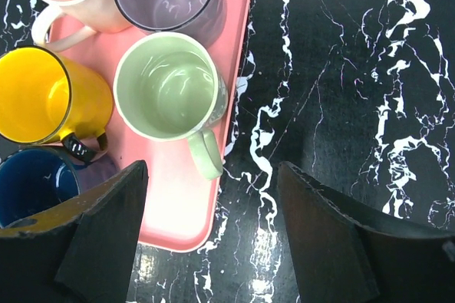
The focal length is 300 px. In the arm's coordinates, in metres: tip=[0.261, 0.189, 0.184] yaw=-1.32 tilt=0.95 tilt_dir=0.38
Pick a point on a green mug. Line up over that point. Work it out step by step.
Green mug: pixel (170, 93)
Going straight down, the gripper lands at: (243, 158)
Error right in the image: about -0.076 m
Error up in the image: about 0.070 m
Image right, in the arm's axes = (cos(yaw), sin(yaw)) = (cos(-1.32), sin(-1.32)) = (0.248, -0.969)
Image up, in the arm's axes = (-sin(yaw), cos(yaw)) = (0.969, 0.248)
Move = error right * image right + error up * image up = -0.076 * (0.248, -0.969) + 0.070 * (0.969, 0.248) = (0.049, 0.091) m
Goal = tip + move = (0.261, 0.189) + (0.049, 0.091) = (0.310, 0.280) m
Length of the move = sqrt(0.049^2 + 0.091^2) = 0.103 m
Lined up before moving (within 0.02 m)? 0.103 >= 0.02, so no
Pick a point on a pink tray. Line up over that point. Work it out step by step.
Pink tray: pixel (180, 199)
Going straight down, the gripper lands at: (243, 158)
Error right in the image: about -0.068 m
Error up in the image: about -0.044 m
Image right, in the arm's axes = (cos(yaw), sin(yaw)) = (cos(-1.32), sin(-1.32)) = (0.248, -0.969)
Image up, in the arm's axes = (-sin(yaw), cos(yaw)) = (0.969, 0.248)
Move = error right * image right + error up * image up = -0.068 * (0.248, -0.969) + (-0.044) * (0.969, 0.248) = (-0.059, 0.055) m
Goal = tip + move = (0.261, 0.189) + (-0.059, 0.055) = (0.202, 0.244) m
Length of the move = sqrt((-0.059)^2 + 0.055^2) = 0.081 m
Lined up before moving (within 0.02 m)? 0.081 >= 0.02, so no
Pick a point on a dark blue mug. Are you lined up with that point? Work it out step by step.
Dark blue mug: pixel (36, 178)
Going straight down, the gripper lands at: (243, 158)
Error right in the image: about -0.205 m
Error up in the image: about -0.019 m
Image right, in the arm's axes = (cos(yaw), sin(yaw)) = (cos(-1.32), sin(-1.32)) = (0.248, -0.969)
Image up, in the arm's axes = (-sin(yaw), cos(yaw)) = (0.969, 0.248)
Move = error right * image right + error up * image up = -0.205 * (0.248, -0.969) + (-0.019) * (0.969, 0.248) = (-0.069, 0.194) m
Goal = tip + move = (0.261, 0.189) + (-0.069, 0.194) = (0.192, 0.383) m
Length of the move = sqrt((-0.069)^2 + 0.194^2) = 0.206 m
Lined up (within 0.02 m)? 0.206 >= 0.02, so no
